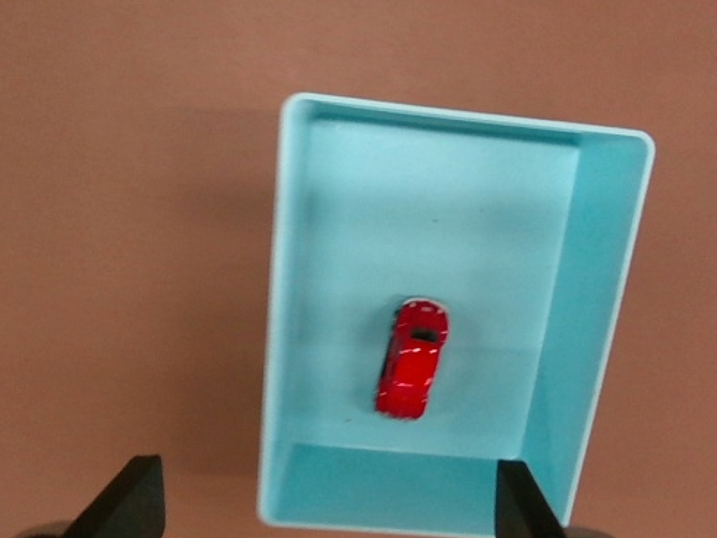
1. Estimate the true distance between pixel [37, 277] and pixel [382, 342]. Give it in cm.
30.1
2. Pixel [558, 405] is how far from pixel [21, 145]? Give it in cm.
48.5
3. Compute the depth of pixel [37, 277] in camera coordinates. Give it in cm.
48.7
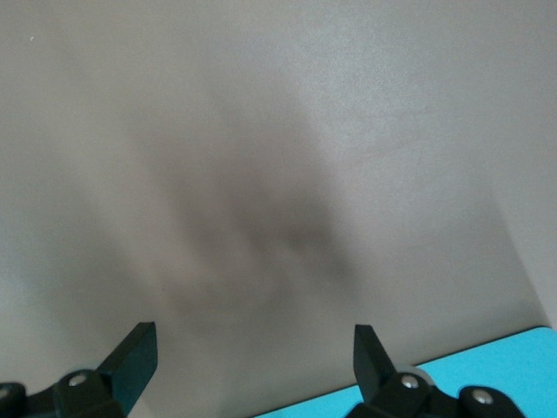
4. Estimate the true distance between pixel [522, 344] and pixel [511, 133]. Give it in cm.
16.1
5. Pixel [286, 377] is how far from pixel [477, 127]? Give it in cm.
24.3
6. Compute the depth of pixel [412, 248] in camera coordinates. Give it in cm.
25.1
